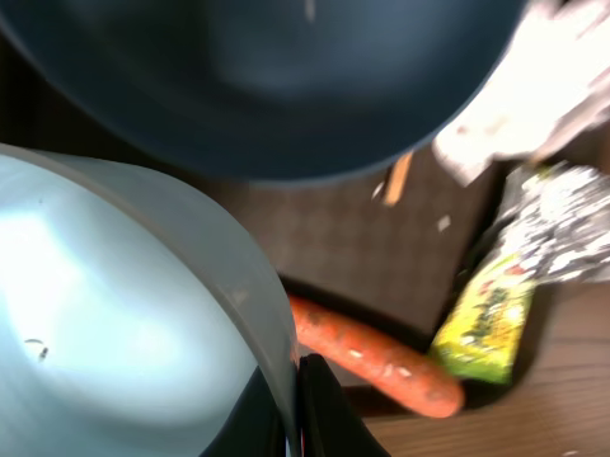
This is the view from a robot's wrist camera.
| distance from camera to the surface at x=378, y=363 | 0.21 m |
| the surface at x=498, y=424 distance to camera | 0.28 m |
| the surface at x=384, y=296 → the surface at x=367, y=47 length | 0.13 m |
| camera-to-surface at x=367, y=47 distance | 0.19 m |
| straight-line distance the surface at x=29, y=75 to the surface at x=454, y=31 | 0.17 m |
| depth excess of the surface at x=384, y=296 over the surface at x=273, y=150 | 0.06 m |
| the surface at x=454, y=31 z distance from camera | 0.17 m |
